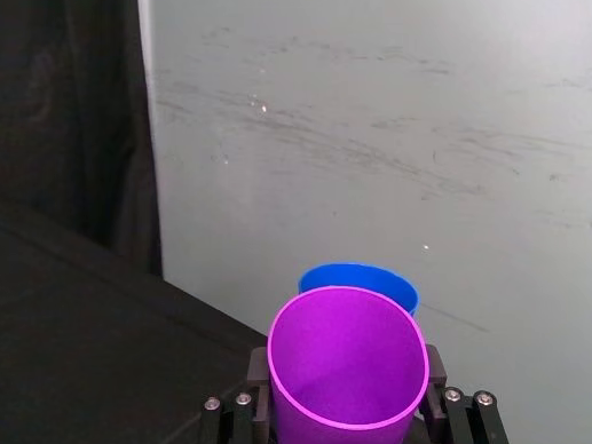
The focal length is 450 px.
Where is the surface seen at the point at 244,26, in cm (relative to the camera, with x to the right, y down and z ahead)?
(-8.4, -32.2, 74.2)

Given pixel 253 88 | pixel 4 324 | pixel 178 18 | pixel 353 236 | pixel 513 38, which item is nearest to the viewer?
pixel 4 324

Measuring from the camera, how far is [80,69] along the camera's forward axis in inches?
31.67

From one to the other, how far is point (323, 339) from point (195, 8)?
2.560 feet

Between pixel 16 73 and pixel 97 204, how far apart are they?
27.7 cm

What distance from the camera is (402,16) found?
57.3cm

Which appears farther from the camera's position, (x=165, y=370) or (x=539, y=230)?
(x=539, y=230)

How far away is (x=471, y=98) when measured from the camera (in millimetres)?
545

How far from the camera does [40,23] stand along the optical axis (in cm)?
73.4

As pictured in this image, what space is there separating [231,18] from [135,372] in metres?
0.587

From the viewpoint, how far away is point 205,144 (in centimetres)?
87.5

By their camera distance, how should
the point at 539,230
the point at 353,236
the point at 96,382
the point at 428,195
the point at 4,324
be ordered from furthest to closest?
the point at 353,236 > the point at 428,195 > the point at 539,230 > the point at 4,324 > the point at 96,382

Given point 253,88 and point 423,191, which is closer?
point 423,191

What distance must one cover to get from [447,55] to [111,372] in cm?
51.2

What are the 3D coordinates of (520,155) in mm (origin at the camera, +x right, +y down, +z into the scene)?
(268, -80, 526)

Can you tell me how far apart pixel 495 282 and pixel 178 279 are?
2.345ft

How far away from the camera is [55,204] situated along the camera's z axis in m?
0.842

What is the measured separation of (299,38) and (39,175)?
51.3 centimetres

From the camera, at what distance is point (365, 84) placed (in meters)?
0.629

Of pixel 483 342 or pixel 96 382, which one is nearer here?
pixel 96 382

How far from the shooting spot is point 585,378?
21.45 inches

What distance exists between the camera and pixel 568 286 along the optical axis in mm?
529

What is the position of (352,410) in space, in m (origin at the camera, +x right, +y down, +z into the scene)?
(0.023, 0.076, 0.181)
